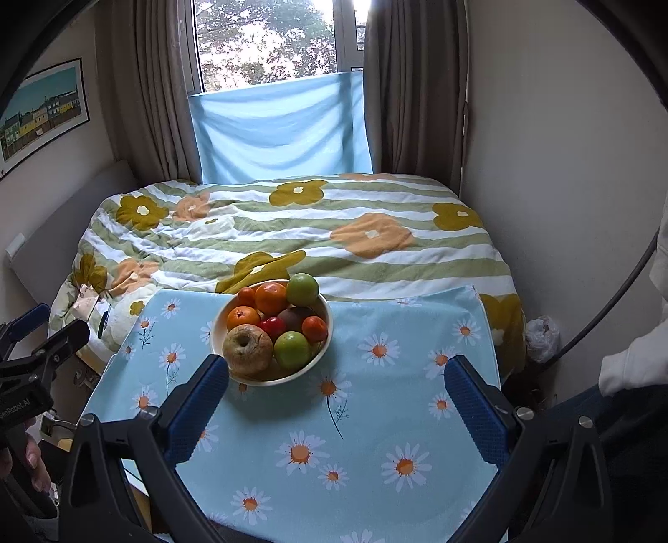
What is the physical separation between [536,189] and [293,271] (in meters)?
0.913

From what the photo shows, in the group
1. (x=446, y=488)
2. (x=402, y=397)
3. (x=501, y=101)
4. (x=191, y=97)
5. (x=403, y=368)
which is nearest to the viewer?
(x=446, y=488)

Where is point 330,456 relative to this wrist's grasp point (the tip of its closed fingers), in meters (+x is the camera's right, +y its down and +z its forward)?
(-0.006, 0.181, 0.143)

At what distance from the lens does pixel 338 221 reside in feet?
3.194

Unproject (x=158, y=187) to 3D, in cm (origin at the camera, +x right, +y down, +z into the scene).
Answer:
(-108.4, -60.0, 121.1)

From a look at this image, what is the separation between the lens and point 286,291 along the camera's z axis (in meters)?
0.404

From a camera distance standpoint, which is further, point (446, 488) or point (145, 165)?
point (145, 165)

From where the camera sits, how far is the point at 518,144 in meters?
0.702

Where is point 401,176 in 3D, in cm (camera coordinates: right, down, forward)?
(35.4, -58.1, 125.7)

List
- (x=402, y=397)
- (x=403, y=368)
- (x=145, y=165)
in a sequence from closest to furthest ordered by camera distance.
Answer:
(x=402, y=397) < (x=403, y=368) < (x=145, y=165)

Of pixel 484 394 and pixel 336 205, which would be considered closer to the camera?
pixel 484 394

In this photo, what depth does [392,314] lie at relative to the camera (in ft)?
1.408

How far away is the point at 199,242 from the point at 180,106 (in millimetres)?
960

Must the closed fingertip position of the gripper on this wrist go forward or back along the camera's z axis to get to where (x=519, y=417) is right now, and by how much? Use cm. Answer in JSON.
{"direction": "back", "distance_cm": 6.6}

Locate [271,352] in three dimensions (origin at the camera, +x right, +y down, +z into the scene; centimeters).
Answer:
(-8.7, 9.2, 33.5)

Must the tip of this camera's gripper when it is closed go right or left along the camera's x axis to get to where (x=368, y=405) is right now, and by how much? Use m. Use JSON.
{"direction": "right", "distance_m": 0.044}

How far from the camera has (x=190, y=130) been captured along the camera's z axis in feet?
3.944

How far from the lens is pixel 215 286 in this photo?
0.779 meters

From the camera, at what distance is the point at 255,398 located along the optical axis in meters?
0.334

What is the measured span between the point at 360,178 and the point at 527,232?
0.832 m

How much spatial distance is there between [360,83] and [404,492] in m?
1.679

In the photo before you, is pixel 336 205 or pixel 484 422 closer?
pixel 484 422

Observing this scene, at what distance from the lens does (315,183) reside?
1.174 m

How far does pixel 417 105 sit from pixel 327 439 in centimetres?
148.5

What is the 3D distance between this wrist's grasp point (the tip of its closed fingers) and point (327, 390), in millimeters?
240

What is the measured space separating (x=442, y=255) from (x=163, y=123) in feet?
5.450

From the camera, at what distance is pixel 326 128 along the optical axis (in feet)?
4.400
